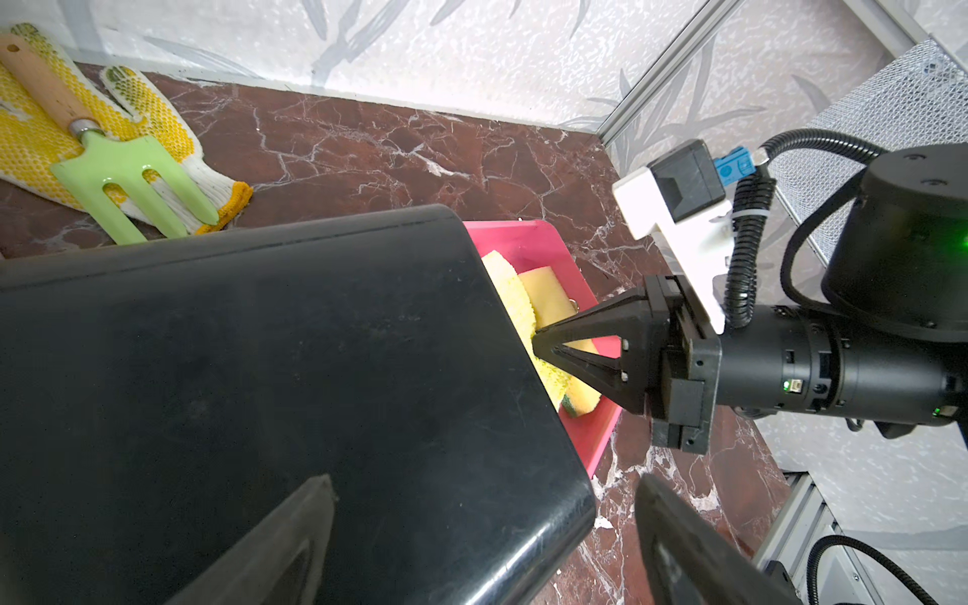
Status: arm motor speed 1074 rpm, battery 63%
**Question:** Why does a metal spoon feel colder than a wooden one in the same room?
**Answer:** Metal conducts heat away from your hand faster than wood does, so it feels colder.

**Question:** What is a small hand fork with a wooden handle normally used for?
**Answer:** It is normally used for loosening soil and weeding in a garden.

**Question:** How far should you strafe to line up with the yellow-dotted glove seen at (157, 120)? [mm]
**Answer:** Left by 292 mm.

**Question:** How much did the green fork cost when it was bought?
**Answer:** The photo can't show what the green fork cost, so I can't tell.

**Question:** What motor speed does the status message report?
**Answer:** The status message reports an arm motor speed of 1074 rpm.

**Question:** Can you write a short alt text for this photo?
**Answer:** A black robot gripper reaches into a pink container beside a large black panel on a dark reddish marble-patterned surface.

